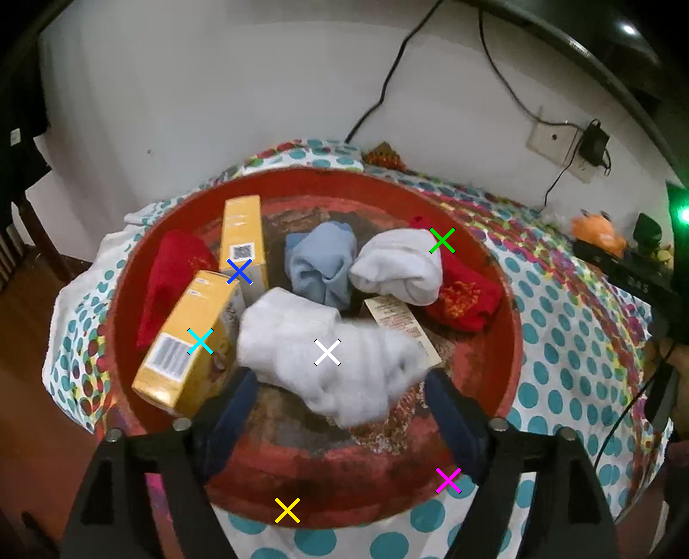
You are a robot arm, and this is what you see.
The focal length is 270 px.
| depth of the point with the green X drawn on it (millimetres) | 200 |
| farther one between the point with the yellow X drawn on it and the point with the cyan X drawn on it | point with the cyan X drawn on it |
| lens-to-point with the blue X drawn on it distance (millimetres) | 158 |
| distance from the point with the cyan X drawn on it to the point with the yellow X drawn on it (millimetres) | 94 |
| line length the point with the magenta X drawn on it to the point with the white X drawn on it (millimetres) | 93 |
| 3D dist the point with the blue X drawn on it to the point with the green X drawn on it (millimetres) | 155 |
